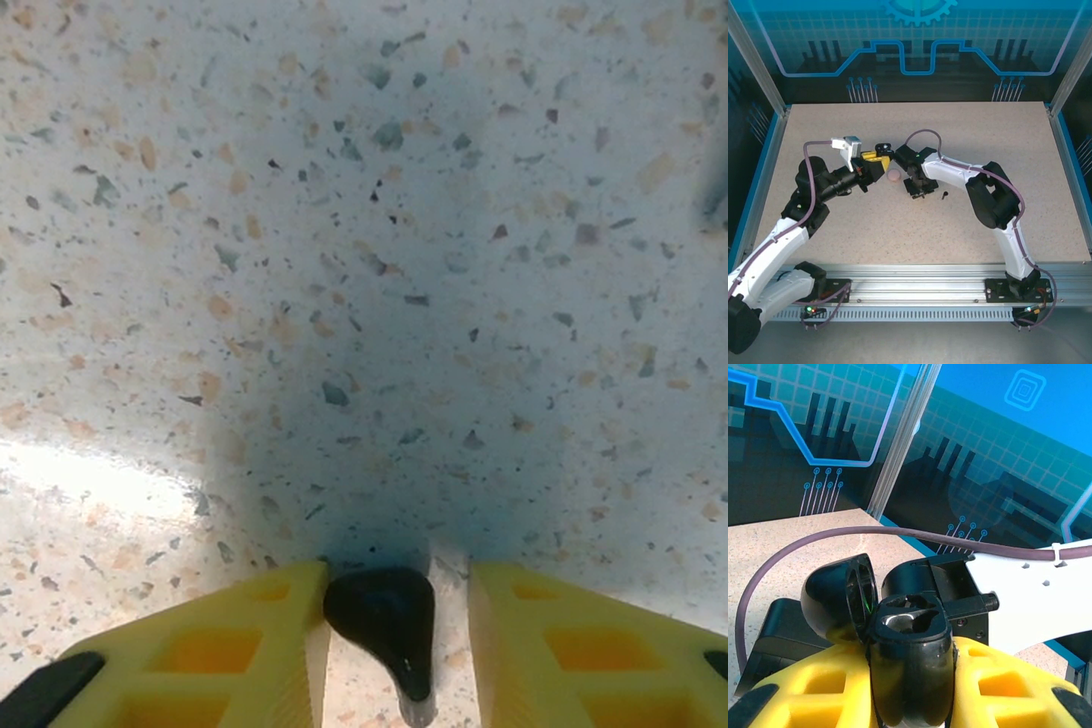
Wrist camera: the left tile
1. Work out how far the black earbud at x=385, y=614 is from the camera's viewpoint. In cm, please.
8.5 centimeters
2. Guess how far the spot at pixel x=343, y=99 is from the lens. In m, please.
0.074 meters
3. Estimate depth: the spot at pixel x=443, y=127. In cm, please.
7.4 centimeters
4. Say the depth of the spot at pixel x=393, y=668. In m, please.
0.086 meters
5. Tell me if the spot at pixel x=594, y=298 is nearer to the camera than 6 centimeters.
No
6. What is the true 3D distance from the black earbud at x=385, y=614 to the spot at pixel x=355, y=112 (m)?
0.069 meters
